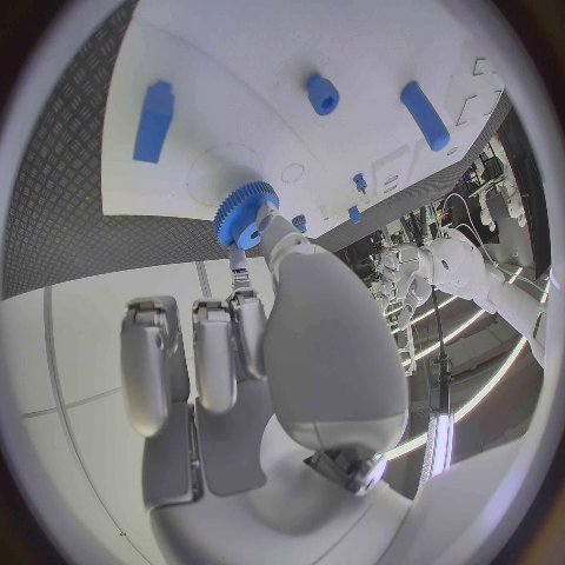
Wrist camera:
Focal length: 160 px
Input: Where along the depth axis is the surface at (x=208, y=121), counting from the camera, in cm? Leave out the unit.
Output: 6.9
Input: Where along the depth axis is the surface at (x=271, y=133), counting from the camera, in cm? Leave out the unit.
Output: 9.2
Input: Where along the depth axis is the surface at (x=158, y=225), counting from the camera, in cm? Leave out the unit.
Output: 13.4
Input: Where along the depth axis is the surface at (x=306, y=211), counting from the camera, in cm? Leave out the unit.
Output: 22.9
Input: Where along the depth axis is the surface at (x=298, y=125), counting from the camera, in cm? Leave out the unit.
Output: 9.0
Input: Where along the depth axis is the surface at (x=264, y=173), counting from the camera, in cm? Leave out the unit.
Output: 12.9
